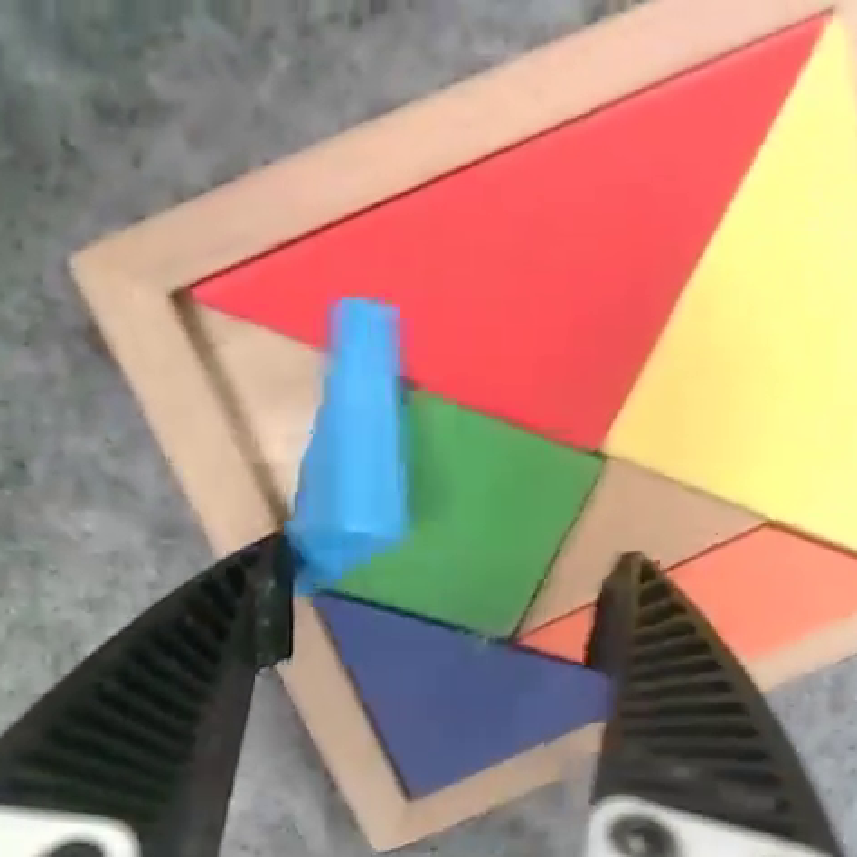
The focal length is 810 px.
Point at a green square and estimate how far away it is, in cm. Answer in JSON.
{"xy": [487, 498], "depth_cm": 13.5}
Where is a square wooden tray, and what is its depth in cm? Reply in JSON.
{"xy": [152, 308], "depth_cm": 11.7}
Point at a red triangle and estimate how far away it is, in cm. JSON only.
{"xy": [523, 254], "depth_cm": 12.3}
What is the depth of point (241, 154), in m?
0.119
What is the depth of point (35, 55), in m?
0.111
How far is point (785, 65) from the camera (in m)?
0.119
